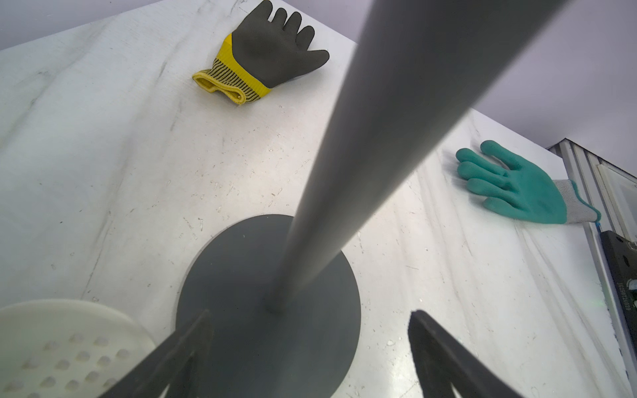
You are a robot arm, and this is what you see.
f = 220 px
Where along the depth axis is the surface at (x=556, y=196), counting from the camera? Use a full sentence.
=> The camera is separated from the surface at (x=556, y=196) by 0.321 metres.
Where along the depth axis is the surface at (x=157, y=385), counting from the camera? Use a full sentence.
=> The camera is separated from the surface at (x=157, y=385) by 0.063 metres.
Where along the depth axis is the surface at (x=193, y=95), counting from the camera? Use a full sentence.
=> The camera is separated from the surface at (x=193, y=95) by 0.266 metres.
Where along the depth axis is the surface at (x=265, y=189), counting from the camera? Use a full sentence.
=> The camera is separated from the surface at (x=265, y=189) by 0.227 metres.
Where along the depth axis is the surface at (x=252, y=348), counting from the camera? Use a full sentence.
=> The camera is separated from the surface at (x=252, y=348) by 0.159 metres.
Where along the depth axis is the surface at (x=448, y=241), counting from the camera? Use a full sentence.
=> The camera is separated from the surface at (x=448, y=241) by 0.253 metres.
